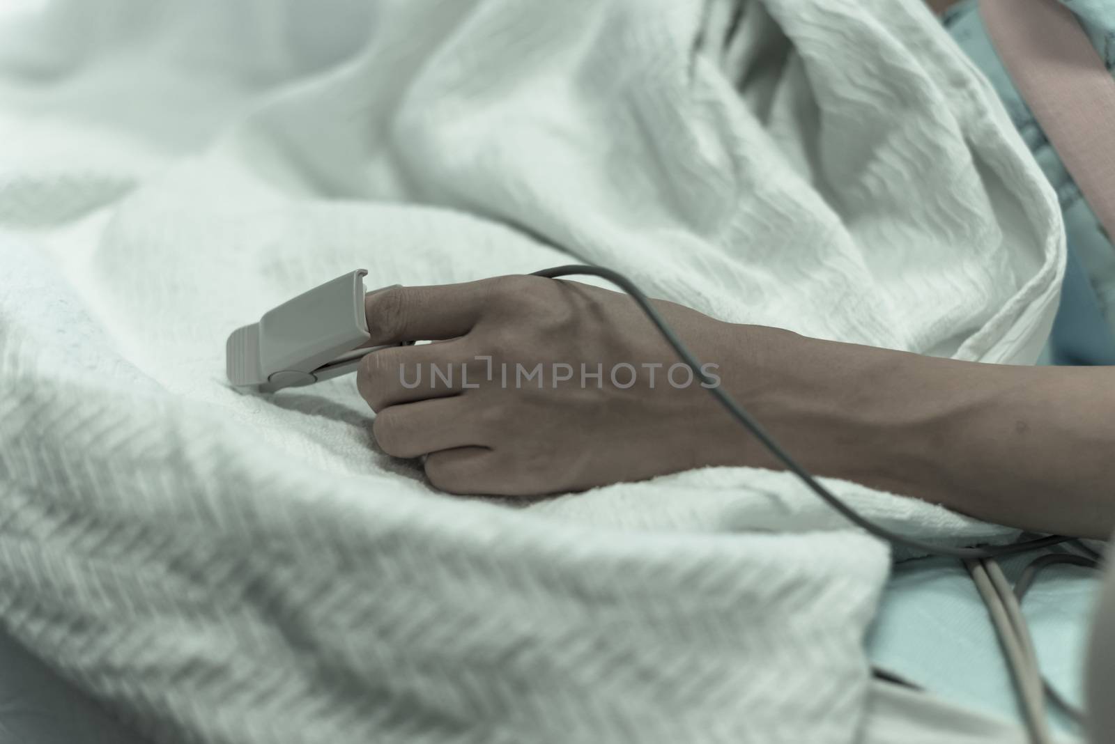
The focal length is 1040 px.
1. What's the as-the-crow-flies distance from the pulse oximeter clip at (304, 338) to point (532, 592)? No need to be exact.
15cm
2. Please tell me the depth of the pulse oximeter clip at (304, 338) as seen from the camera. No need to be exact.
41cm
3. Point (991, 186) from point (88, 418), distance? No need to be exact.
40cm
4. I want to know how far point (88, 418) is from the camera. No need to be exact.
37cm
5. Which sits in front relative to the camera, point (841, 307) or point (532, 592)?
point (532, 592)
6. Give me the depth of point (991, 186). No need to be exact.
48cm
